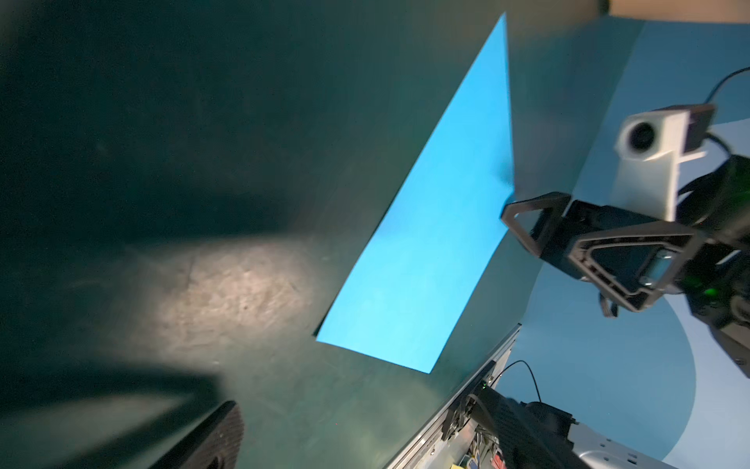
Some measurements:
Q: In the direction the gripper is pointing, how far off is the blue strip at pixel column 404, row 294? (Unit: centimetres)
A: 8.2
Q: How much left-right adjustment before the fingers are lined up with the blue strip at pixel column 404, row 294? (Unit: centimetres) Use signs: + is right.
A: +2.3
